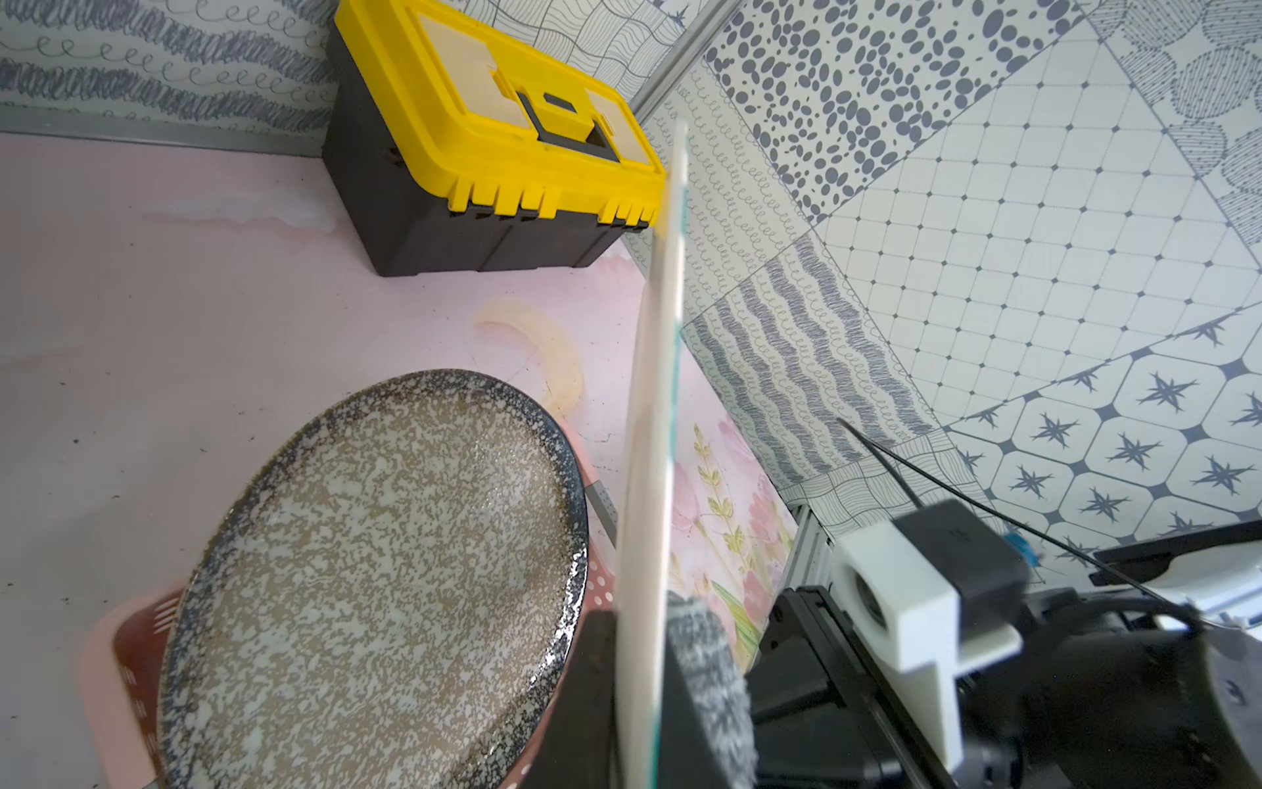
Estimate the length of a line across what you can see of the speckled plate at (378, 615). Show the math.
Real span ~ 26.3 cm
Opposite edges: (190, 579), (585, 579)
Span in the image = 585 - 190 = 395 px
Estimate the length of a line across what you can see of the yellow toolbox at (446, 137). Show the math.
Real span ~ 35.0 cm
Opposite edges: (327, 137), (645, 137)
Span in the image = 645 - 327 = 318 px
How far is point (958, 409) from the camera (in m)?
0.67
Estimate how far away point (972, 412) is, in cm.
65.6
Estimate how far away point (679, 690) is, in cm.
7.2
